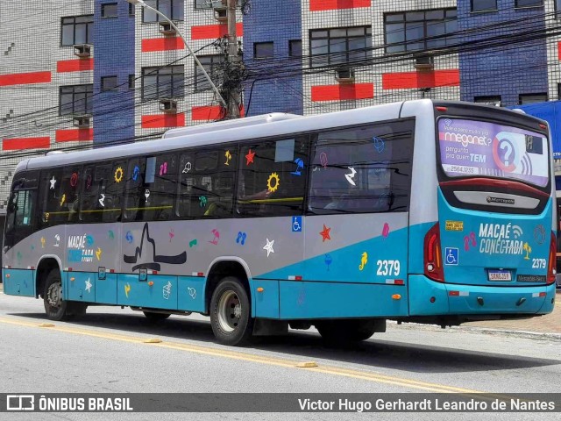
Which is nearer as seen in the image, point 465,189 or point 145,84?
point 465,189

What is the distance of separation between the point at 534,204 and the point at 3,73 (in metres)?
33.0

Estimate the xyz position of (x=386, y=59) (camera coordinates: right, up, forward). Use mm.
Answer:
(3817, 5464, 30859)

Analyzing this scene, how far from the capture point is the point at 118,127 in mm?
36625

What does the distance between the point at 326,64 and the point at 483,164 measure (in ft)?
70.8

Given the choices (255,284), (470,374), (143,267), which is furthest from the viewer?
(143,267)

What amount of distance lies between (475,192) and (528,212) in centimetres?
103

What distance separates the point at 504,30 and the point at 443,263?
2050 centimetres

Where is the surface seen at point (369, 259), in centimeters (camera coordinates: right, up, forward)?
(111, -61, 1065)

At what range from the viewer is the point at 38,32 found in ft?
128

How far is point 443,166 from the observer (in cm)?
1031

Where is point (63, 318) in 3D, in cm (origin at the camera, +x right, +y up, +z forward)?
(-436, -218, 1717)

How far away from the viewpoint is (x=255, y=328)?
494 inches

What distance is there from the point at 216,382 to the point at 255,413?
1720mm

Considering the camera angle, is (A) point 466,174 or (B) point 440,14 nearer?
(A) point 466,174

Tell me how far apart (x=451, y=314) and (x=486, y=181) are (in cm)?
172

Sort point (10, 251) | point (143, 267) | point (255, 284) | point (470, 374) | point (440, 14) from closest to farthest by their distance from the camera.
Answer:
1. point (470, 374)
2. point (255, 284)
3. point (143, 267)
4. point (10, 251)
5. point (440, 14)

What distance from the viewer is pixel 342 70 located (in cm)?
3167

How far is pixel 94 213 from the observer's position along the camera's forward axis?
16.0 m

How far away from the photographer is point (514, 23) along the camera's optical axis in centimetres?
2856

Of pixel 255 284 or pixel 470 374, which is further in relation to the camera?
pixel 255 284

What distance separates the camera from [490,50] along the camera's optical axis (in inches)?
1137

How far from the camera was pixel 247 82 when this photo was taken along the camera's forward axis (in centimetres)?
3288
